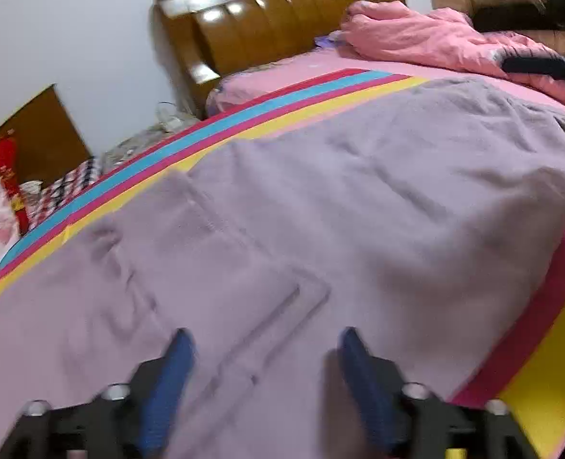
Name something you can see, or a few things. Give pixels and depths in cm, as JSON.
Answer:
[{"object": "wooden headboard", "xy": [269, 6], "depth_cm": 125.2}, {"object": "pink quilt", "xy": [437, 37], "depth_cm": 80.8}]

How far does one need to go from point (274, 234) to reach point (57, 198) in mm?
1231

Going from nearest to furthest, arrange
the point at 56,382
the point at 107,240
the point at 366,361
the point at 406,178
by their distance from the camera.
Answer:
the point at 366,361 → the point at 56,382 → the point at 107,240 → the point at 406,178

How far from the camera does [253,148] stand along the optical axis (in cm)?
29.6

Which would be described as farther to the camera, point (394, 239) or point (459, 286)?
point (394, 239)

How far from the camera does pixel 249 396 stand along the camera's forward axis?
0.369 feet

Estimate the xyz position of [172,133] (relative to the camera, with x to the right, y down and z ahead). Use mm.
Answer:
(-464, -426, 1172)

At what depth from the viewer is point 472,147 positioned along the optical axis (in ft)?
0.720

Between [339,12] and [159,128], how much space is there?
125.1 centimetres

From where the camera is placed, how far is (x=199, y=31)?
3.833 feet

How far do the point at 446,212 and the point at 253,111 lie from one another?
36.9 cm

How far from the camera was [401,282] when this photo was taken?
0.144 metres

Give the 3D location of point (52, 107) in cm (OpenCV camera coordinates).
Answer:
(-109.1, -63.5, 102.4)

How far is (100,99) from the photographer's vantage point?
3.873 feet

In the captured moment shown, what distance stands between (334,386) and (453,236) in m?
0.110

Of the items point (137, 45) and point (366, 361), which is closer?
point (366, 361)

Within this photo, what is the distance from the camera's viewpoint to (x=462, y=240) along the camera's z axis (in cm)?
15.0

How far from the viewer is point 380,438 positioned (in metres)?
0.060
